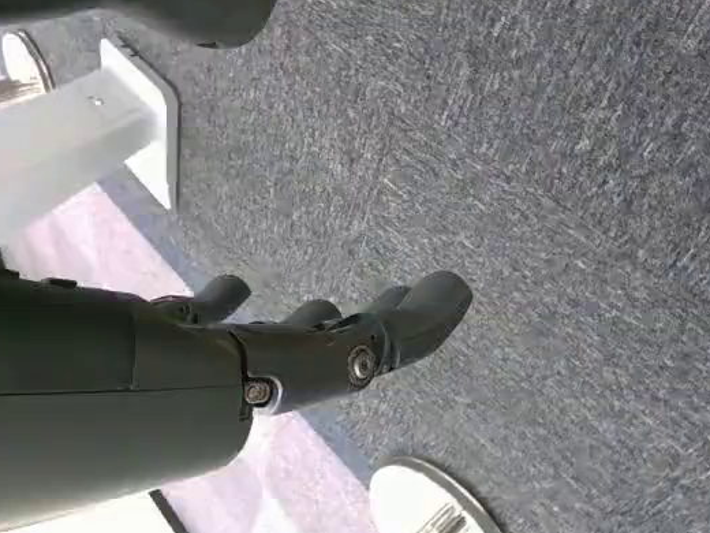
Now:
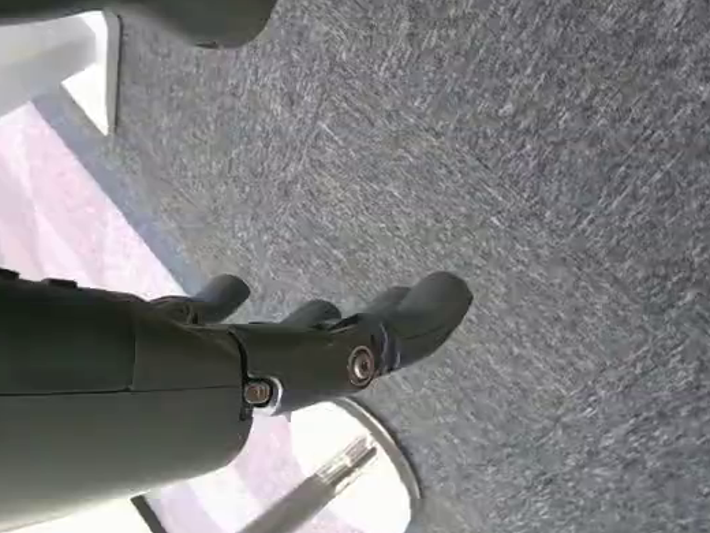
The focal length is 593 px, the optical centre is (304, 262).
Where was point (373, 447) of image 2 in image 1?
[462, 517]
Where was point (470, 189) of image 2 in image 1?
[548, 232]
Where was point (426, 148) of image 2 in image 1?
[497, 194]
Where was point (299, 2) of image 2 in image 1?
[353, 61]
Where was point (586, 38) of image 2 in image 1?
[666, 63]
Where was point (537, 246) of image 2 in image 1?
[631, 288]
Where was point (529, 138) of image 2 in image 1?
[611, 174]
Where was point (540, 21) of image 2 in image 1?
[611, 50]
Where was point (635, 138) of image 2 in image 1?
out of view
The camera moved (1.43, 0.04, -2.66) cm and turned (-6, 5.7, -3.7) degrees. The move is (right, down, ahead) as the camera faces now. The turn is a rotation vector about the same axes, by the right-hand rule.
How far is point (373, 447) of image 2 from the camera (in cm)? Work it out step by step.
Match in image 1: (462, 517)
Lens distortion: small
With the camera's turn undone = (462, 517) rotated by (6, -5.7, 3.7) degrees = (382, 449)
Shift in x = 382 − 373 = 9 px, too small to triangulate
Depth ≈ 109.2 cm
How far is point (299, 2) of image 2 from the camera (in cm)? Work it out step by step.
Match in image 1: (353, 61)
Lens distortion: small
With the camera's turn undone = (353, 61) rotated by (6, -5.7, 3.7) degrees = (310, -8)
Shift in x = 310 − 299 = 11 px
Pixels from centre = 310 − 304 = 6 px
Depth = (focal length × move right − pixels from centre × move ahead) ÷ shift = (593 × 1.43 − 6 × (-2.66)) ÷ 11 = (847.99 − (-15.96)) ÷ 11 = 863.95 ÷ 11 = 78.5 cm
